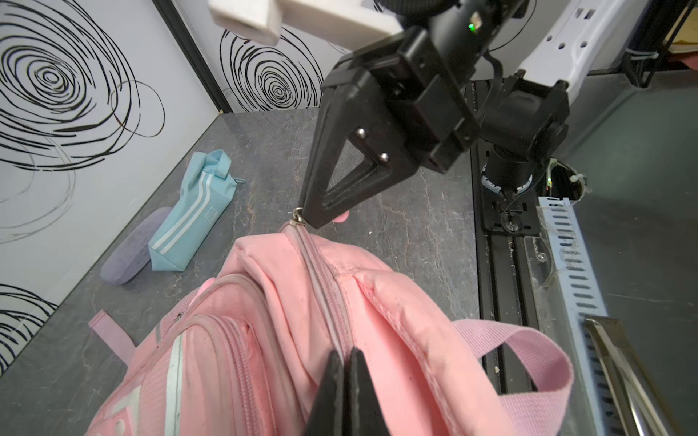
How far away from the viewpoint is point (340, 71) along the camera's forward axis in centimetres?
15.4

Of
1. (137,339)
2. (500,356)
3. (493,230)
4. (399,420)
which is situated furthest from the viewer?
(137,339)

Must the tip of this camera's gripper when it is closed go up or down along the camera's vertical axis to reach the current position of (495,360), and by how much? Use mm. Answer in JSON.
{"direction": "down", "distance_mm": 98}

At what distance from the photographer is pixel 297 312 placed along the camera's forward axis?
0.119 meters

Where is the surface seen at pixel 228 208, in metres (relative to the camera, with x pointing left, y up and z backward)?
(0.247, 0.026, -0.508)

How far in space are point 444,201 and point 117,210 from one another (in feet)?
2.326

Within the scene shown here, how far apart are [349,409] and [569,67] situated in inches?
14.33

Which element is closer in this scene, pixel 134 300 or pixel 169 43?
pixel 134 300

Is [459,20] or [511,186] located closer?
[459,20]

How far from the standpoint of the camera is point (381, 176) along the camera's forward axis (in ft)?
0.519

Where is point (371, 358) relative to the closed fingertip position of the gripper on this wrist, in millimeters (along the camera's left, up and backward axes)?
(-11, -2, -7)

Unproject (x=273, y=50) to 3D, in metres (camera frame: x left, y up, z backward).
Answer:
(0.193, 0.424, -0.643)

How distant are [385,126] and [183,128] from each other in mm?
761

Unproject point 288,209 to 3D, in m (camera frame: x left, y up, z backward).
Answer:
(0.113, 0.023, -0.473)

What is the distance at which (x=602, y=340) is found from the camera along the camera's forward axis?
0.250 metres

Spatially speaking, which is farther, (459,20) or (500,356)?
(500,356)

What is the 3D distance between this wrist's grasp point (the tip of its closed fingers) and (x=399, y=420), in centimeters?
3.0

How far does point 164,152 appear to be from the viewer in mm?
649

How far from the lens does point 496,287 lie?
31.9 cm

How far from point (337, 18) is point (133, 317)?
0.516 meters

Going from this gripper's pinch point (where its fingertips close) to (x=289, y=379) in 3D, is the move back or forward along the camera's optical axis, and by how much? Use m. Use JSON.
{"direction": "forward", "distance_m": 0.025}

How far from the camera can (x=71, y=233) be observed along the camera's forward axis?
19.40 inches

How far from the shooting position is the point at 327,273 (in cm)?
12.4

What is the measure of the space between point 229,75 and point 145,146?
30.6cm

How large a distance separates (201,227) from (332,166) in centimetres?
40.0

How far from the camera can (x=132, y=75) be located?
0.571m

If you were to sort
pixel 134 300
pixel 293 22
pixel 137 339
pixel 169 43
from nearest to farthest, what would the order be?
pixel 293 22 → pixel 137 339 → pixel 134 300 → pixel 169 43
